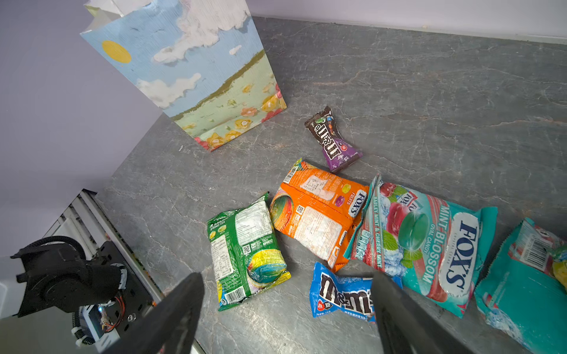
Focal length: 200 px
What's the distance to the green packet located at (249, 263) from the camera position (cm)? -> 30.7 cm.
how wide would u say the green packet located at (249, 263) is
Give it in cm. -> 11.2 cm.
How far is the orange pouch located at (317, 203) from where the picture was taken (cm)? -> 31.1 cm.
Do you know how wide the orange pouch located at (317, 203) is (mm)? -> 139 mm.
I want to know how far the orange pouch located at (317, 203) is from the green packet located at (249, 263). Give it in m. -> 0.138 m.
